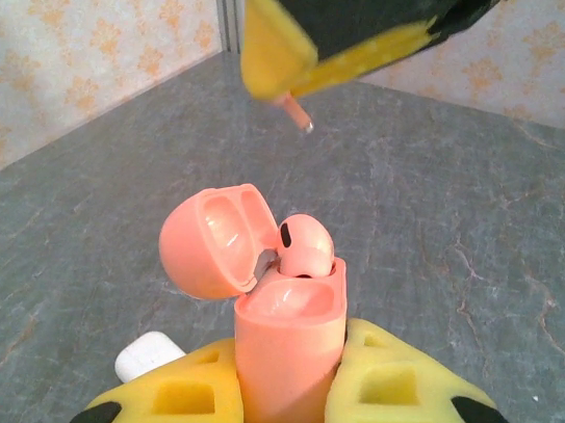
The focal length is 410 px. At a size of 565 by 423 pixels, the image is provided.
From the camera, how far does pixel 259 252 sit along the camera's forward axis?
9.9 cm

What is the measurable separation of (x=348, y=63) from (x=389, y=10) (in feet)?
0.11

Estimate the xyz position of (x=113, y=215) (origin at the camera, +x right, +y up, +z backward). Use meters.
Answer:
(-0.188, -0.005, -0.455)

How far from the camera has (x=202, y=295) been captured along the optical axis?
0.08 metres

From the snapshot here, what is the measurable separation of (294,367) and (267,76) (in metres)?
0.10

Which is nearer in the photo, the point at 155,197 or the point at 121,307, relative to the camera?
the point at 121,307

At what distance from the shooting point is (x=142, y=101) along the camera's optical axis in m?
0.66

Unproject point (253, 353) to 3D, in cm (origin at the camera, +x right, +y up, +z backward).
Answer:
(-0.5, -2.5, -7.1)

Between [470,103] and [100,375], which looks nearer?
[100,375]

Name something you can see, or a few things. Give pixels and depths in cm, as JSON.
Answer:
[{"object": "white charging case", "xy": [149, 353], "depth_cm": 31.1}, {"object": "lid", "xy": [211, 241], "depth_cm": 7.1}]

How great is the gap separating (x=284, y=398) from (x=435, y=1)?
10.5 cm

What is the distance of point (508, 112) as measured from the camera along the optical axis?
25.54 inches

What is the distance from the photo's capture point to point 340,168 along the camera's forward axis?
512mm

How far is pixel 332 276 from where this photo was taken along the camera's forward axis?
0.10 metres

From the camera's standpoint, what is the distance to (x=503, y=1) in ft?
1.86

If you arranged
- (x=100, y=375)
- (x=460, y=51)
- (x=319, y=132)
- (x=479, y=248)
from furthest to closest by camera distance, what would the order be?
1. (x=460, y=51)
2. (x=319, y=132)
3. (x=479, y=248)
4. (x=100, y=375)

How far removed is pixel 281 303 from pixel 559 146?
60.2 cm

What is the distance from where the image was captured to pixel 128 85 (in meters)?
0.67
